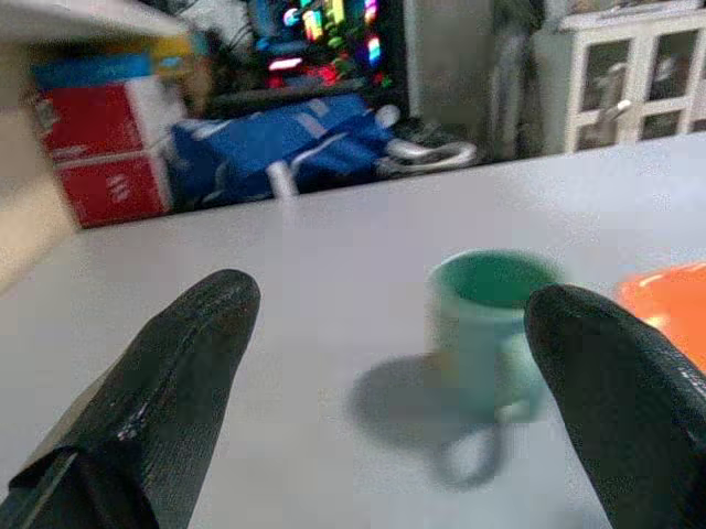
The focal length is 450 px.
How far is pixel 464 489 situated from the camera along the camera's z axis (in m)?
0.230

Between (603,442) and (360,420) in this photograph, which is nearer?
(603,442)

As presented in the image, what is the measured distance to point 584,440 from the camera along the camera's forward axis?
8.4 centimetres

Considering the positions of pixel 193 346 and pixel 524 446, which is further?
pixel 524 446

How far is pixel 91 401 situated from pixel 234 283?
0.121ft

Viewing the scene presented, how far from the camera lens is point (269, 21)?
118.8 cm

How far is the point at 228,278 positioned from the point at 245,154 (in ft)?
2.177

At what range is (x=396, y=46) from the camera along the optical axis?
1.183 meters

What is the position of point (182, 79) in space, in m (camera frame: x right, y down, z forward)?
(-0.411, -0.432, 1.050)

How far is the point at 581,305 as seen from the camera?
0.274ft

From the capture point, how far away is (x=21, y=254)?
587mm

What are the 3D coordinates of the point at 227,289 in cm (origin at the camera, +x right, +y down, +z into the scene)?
(-2.6, 0.5, 9.0)

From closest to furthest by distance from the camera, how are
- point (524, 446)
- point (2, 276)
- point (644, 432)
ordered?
point (644, 432) → point (524, 446) → point (2, 276)

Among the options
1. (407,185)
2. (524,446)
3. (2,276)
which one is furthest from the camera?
(407,185)

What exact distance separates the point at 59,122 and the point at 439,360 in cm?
69.0

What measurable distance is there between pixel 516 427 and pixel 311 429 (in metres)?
0.122

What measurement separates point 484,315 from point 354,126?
630 millimetres

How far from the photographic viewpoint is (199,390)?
0.072 meters

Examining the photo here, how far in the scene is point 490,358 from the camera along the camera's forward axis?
255 millimetres

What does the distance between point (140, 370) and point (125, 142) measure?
29.68 inches

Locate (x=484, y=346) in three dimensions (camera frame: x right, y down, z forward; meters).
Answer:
(0.072, 0.047, 0.253)

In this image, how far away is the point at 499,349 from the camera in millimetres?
249

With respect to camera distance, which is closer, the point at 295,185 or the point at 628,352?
the point at 628,352
